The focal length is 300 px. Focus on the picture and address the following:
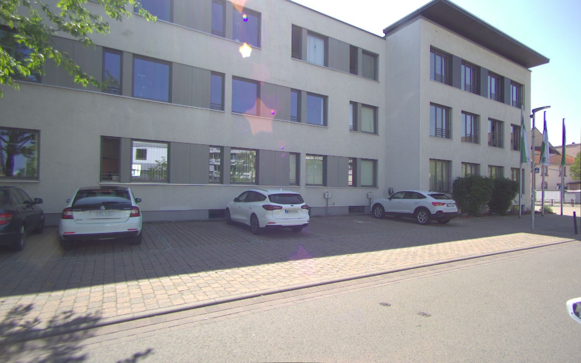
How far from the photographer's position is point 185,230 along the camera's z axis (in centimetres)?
953

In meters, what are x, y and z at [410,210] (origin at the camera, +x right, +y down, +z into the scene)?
(5.69, 1.27, 14.37)

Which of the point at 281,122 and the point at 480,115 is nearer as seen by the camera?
the point at 281,122

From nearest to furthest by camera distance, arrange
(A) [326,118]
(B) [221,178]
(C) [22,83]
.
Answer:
(C) [22,83]
(B) [221,178]
(A) [326,118]

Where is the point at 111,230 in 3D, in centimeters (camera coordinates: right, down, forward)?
(-418, 105, 686)

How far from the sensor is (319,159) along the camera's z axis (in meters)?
17.2

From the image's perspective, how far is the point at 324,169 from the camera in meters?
16.9

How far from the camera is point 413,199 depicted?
14.3 meters

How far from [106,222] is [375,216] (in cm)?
1257

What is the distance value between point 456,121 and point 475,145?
104 inches

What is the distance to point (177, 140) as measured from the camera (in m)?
12.7

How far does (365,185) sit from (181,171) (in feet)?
36.1

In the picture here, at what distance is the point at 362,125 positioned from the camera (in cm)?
2095

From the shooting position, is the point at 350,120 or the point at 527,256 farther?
the point at 350,120

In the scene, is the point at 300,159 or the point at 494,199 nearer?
the point at 300,159

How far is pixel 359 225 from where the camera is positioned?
39.7ft

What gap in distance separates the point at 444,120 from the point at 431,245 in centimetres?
1364

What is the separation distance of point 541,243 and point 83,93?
16281 millimetres

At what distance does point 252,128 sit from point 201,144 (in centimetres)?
267

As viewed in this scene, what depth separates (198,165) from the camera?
13.2m

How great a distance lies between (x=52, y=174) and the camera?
34.5 feet

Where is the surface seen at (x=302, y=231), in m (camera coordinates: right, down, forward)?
(0.32, 1.55, 10.04)

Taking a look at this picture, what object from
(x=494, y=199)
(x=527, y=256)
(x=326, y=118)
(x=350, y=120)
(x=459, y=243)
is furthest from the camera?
(x=494, y=199)
